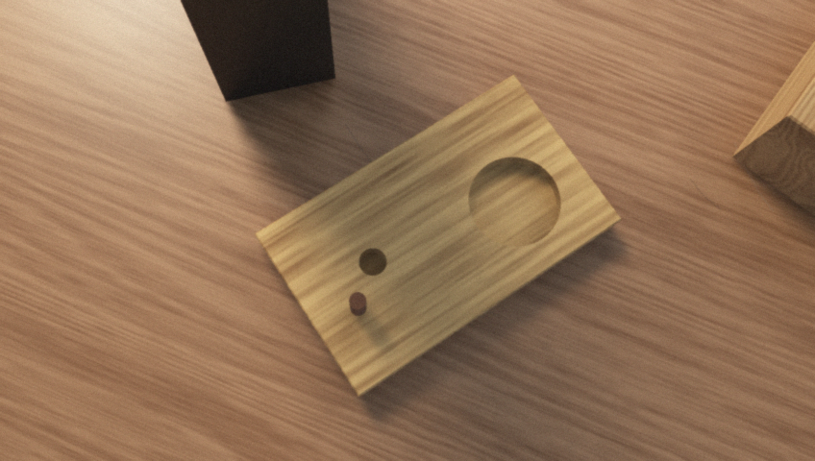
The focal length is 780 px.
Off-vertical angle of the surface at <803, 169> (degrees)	0°
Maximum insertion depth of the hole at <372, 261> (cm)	0.8 centimetres
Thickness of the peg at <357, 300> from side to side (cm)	0.6 centimetres
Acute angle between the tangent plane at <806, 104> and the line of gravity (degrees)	89°
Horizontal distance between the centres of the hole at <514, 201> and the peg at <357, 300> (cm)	7.3 centimetres
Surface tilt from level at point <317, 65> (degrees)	90°
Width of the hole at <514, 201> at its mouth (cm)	3.6 centimetres
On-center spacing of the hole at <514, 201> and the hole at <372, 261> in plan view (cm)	6.0 centimetres
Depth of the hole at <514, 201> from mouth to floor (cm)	0.7 centimetres
